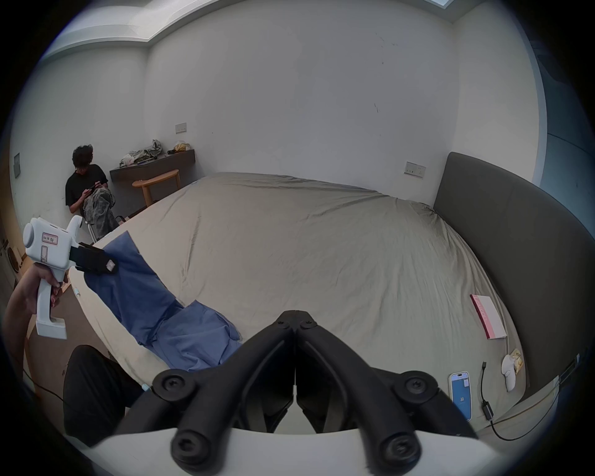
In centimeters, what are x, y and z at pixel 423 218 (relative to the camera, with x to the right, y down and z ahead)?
(83.0, -12.8, 96.7)

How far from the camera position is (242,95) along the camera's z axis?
3.555 feet

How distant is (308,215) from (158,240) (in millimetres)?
705

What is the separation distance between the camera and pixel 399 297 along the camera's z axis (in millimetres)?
460

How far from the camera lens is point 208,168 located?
1.52 m

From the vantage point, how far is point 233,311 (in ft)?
1.31

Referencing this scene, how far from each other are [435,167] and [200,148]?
6.924 ft

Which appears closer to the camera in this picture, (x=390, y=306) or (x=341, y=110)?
(x=390, y=306)

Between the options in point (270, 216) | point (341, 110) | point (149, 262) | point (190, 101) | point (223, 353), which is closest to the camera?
point (223, 353)

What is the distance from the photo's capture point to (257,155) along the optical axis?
4.474ft

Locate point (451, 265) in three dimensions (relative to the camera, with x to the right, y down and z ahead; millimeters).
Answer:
(695, 124, 586)

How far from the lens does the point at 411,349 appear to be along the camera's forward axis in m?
0.32

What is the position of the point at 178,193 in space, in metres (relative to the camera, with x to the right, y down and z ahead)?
(-0.861, -0.324, 1.051)

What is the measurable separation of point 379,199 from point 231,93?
1.49 m

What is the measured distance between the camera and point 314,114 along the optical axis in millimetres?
1089

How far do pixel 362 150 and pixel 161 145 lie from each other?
2150 millimetres

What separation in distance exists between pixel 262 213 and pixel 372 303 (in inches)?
24.58

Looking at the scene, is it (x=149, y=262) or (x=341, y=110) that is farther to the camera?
(x=341, y=110)

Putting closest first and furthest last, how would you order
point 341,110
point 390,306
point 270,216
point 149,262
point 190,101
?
point 390,306 → point 149,262 → point 270,216 → point 341,110 → point 190,101

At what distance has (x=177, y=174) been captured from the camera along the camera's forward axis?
1.22 meters

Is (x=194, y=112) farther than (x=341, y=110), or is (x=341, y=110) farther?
(x=194, y=112)

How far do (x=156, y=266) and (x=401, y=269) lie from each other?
0.88 m

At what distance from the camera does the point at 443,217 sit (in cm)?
100.3
